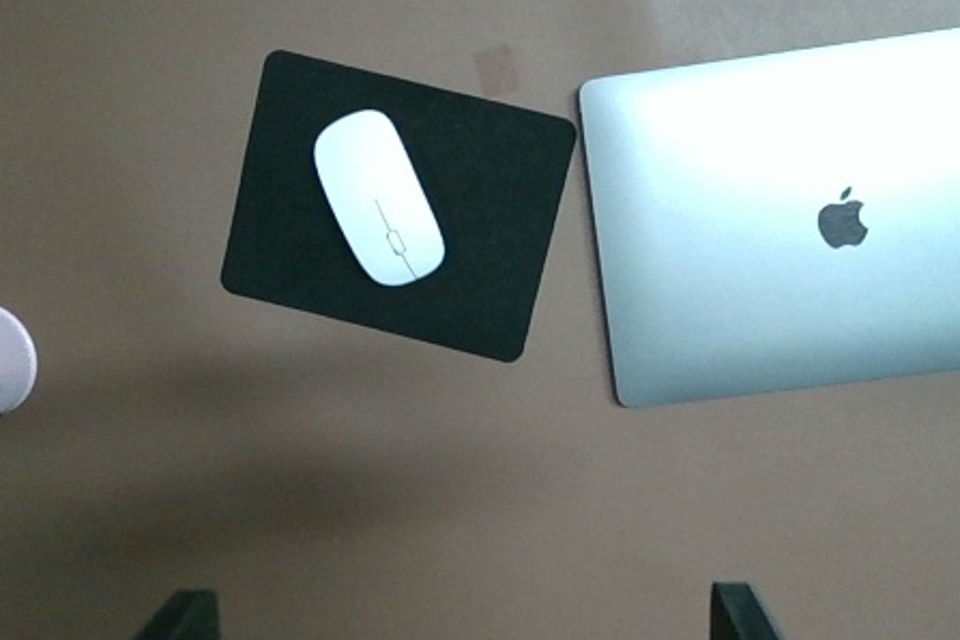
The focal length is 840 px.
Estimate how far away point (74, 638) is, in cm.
58.9
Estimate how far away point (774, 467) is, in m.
0.55
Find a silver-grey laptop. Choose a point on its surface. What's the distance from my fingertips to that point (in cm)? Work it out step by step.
Where the fingertips would meet: at (470, 605), depth ≈ 16.4 cm
Silver-grey laptop: at (855, 211), depth ≈ 51.7 cm
Ahead = object depth − fingertip depth = 51.7 − 16.4 = 35.3 cm
Right of the fingertips ≈ 21.8 cm
Down from the fingertips ≈ -11.1 cm
Total distance = √(ahead² + right² + down²) = √(35.3² + 21.8² + (-11.1)²) = 42.9 cm
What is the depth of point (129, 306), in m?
0.56
